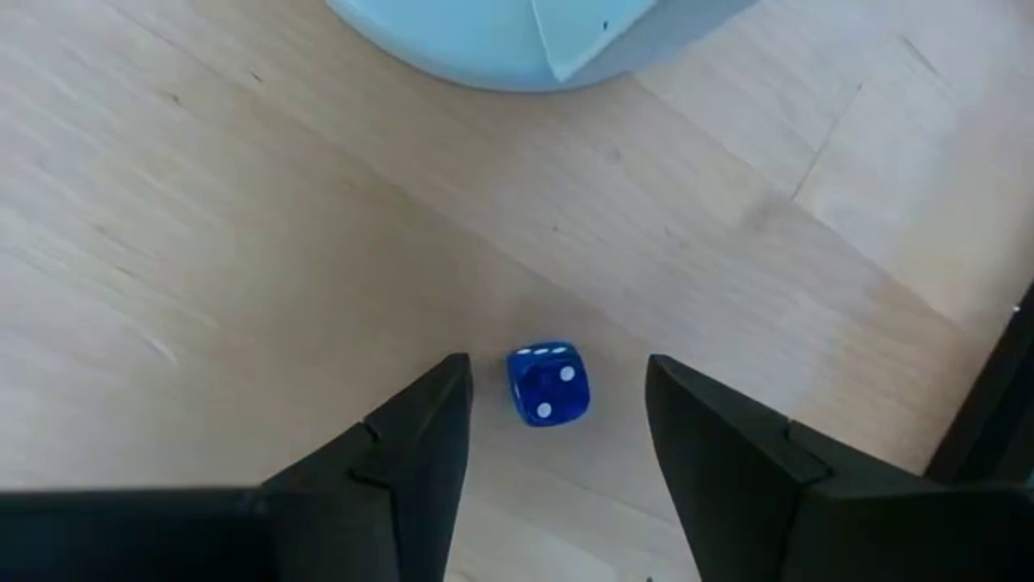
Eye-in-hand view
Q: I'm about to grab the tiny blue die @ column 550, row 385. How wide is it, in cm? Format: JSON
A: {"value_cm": 1.6}
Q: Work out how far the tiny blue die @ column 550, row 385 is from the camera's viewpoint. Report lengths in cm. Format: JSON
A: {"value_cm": 10.9}
